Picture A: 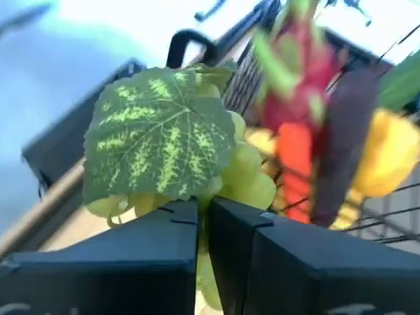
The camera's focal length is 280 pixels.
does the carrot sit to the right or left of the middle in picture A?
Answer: right
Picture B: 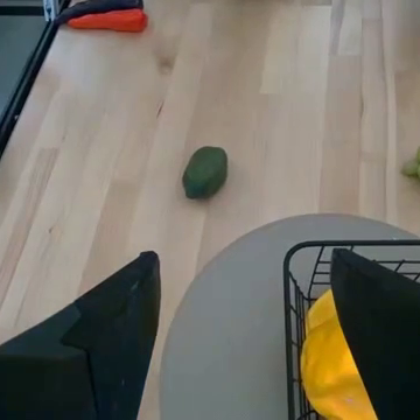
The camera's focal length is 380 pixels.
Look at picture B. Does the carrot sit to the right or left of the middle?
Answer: left
